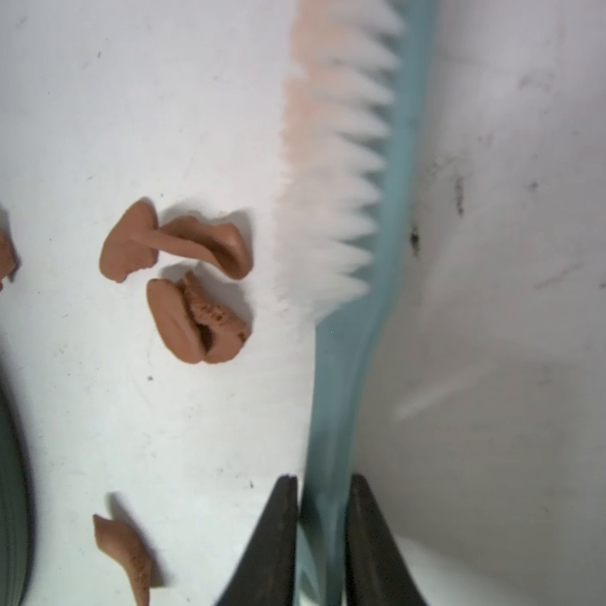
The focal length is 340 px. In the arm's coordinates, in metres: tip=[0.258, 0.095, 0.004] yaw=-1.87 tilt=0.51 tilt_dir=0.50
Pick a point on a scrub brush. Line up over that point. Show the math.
Scrub brush: pixel (347, 87)
Where the gripper would land: (313, 496)
Offset right in the picture ≈ 0.009 m
Offset up in the picture ≈ 0.097 m
Picture right, in the arm's axes = (cos(yaw), sin(yaw)) = (cos(-1.87), sin(-1.87)) = (-0.295, -0.956)
Picture up, in the arm's axes = (-sin(yaw), cos(yaw)) = (0.956, -0.295)
Move = offset right * picture right + offset up * picture up = 0.009 * (-0.295, -0.956) + 0.097 * (0.956, -0.295) = (0.090, -0.037) m
New position = tip + move = (0.258, 0.095) + (0.090, -0.037) = (0.348, 0.058) m
Length of the move = sqrt(0.090^2 + (-0.037)^2) = 0.097 m
Lined up to begin with (within 0.02 m)? 0.097 >= 0.02, so no
